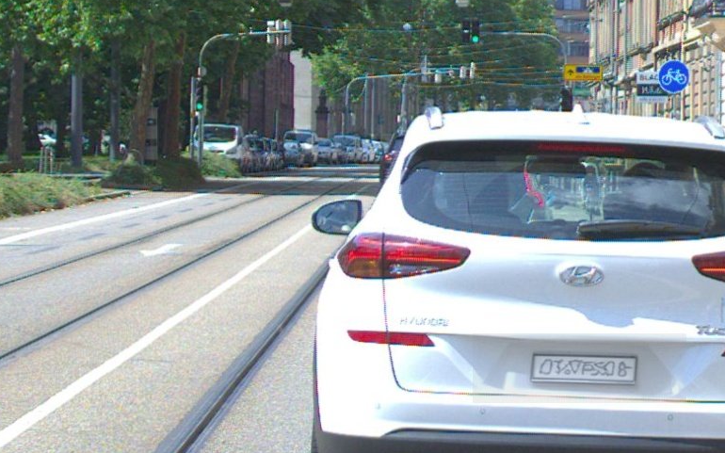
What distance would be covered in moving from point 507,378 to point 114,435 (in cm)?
604

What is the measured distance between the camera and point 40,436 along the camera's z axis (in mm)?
16284

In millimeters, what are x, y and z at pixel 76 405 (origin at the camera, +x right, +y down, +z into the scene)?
(-1599, 996, 18175)

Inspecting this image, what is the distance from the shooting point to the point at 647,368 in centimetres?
1059

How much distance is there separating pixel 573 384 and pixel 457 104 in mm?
1007

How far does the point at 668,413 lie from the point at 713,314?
36cm

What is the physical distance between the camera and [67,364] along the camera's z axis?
69.9 feet

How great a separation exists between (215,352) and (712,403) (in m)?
12.5

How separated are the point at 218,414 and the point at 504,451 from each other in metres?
7.54

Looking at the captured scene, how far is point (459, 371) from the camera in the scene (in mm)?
10610

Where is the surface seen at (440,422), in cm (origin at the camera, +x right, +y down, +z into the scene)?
(25, 64, 1059)

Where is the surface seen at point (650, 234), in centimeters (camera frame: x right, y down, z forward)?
(96, 3, 1076)

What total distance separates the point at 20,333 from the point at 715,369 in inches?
571

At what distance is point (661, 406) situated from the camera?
1044cm

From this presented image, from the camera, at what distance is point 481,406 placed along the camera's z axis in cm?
1059

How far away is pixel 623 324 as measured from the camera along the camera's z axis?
10532 millimetres

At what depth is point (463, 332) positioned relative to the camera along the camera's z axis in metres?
10.6

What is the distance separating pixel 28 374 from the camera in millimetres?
20561
